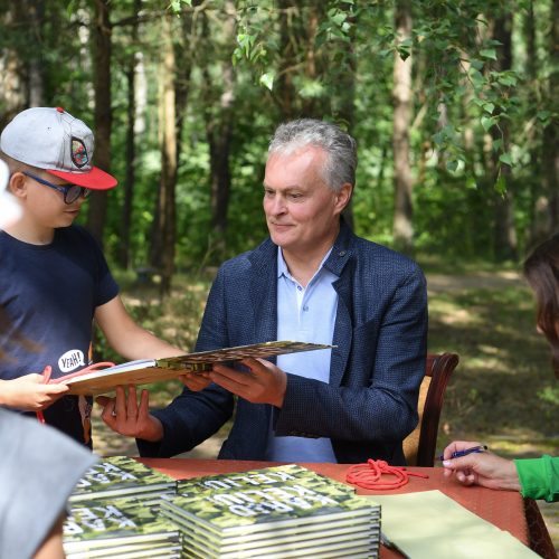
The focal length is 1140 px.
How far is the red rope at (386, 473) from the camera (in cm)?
271.1
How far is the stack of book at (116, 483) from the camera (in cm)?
220.9
